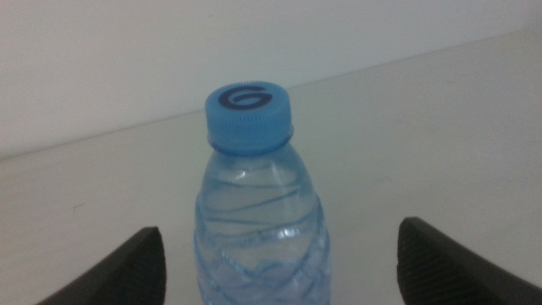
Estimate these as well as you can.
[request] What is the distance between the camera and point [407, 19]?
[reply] The depth is 53.1 cm.
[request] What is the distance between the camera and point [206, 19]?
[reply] The depth is 42.5 cm.
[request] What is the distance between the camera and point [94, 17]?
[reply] The depth is 38.5 cm.
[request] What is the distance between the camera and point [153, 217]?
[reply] The depth is 35.3 cm.
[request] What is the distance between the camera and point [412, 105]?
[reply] The depth is 51.0 cm.
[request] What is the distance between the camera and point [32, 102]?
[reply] The depth is 40.2 cm.
